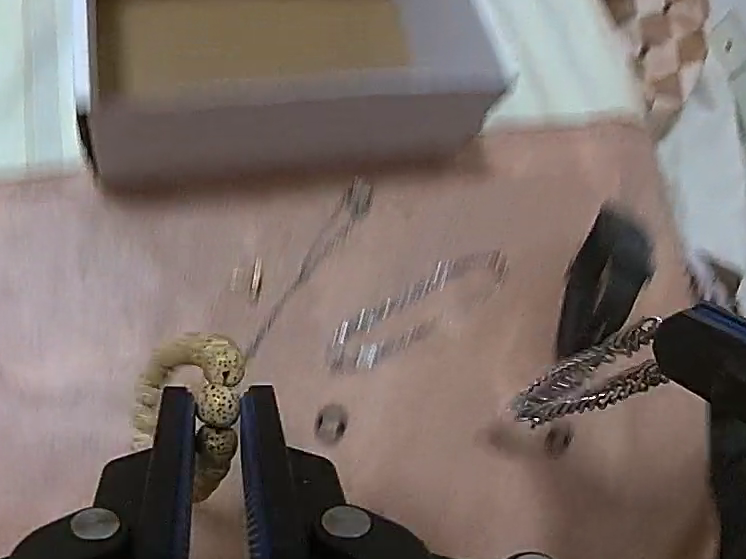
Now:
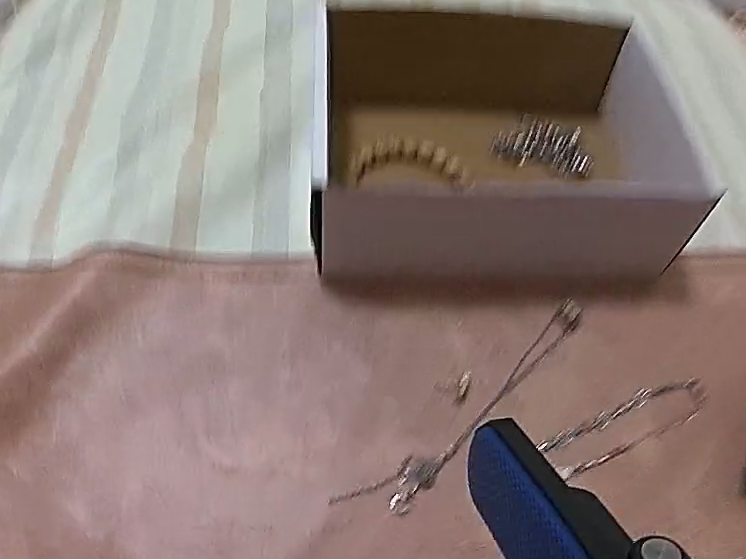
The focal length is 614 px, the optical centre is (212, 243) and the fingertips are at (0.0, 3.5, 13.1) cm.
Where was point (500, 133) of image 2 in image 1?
[281, 17]
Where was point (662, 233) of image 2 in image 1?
[455, 117]
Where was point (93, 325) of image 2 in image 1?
out of view
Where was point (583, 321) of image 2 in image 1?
[375, 204]
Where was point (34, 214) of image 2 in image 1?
out of view
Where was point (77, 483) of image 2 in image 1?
out of view
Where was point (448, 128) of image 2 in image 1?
[225, 15]
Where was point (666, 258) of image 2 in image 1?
[461, 139]
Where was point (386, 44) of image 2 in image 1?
out of view
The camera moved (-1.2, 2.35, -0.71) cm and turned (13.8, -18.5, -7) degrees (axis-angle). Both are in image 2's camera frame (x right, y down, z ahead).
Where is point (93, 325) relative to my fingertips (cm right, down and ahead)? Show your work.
Same point in image 1: out of view, so can't triangulate
Depth by eye ≈ 28.4 cm
Right of the camera = (x - centre x) · depth / focal length = (93 - 212) · 28.4 / 614 = -5.5 cm
Down from the camera = (y - centre y) · depth / focal length = (325 - 243) · 28.4 / 614 = 3.8 cm
From the fingertips = (right, down, depth) - fingertips = (-5.5, 3.8, 28.4) - (0.0, 3.5, 13.1) = (-5.5, 0.3, 15.3) cm
Is that point where the fingertips would close? no
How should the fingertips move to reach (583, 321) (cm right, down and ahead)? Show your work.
Same point in image 1: (375, 204)
Lens distortion: too large to triangulate
Depth by eye ≈ 24.8 cm
Right of the camera ≈ 17.4 cm
Down from the camera ≈ 3.7 cm
From the fingertips = (right, down, depth) - fingertips = (17.4, 3.7, 24.8) - (0.0, 3.5, 13.1) = (17.4, 0.2, 11.7) cm
Is that point where the fingertips would close? no
